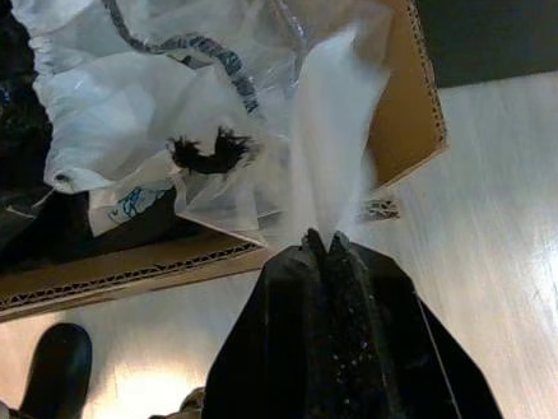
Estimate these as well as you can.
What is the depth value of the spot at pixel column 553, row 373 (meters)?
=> 0.632 meters.
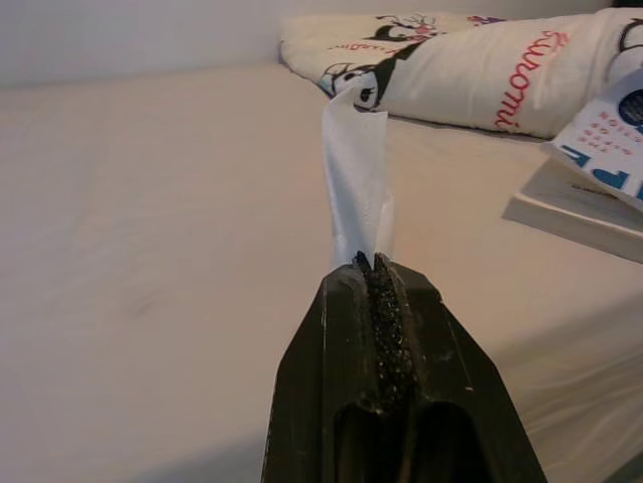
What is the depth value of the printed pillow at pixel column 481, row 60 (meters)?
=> 0.516 meters.
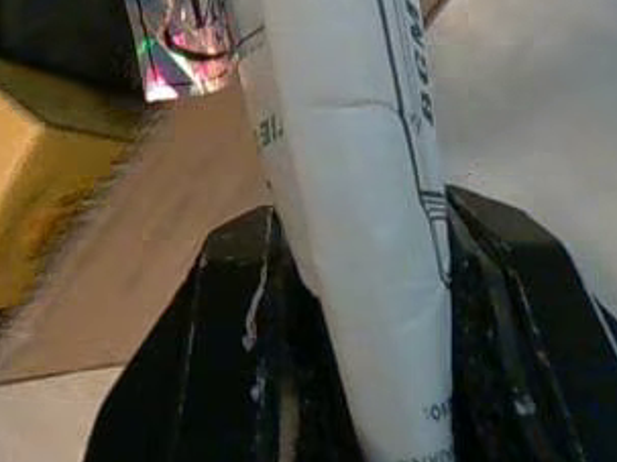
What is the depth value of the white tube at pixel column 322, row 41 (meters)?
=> 0.065 meters.
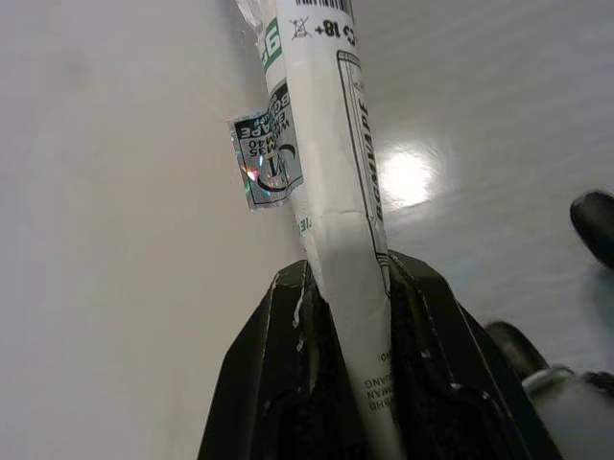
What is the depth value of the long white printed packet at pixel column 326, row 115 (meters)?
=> 0.066 meters.
